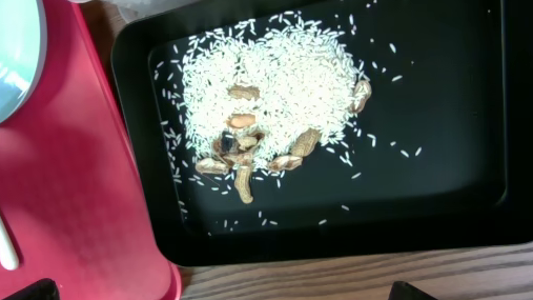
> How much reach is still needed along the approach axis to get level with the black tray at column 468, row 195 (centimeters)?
About 14.5 centimeters, forward only.
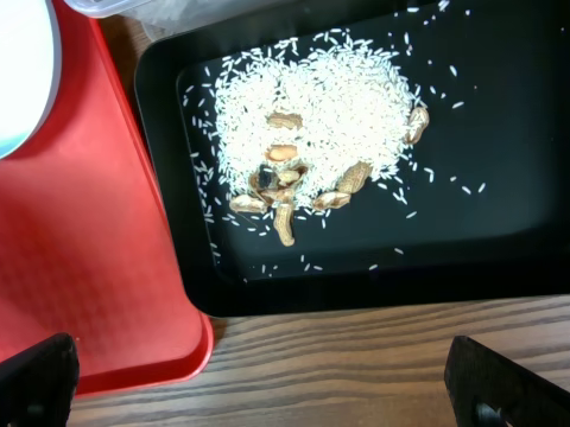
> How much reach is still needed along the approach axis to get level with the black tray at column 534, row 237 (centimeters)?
About 14.6 centimeters, forward only.
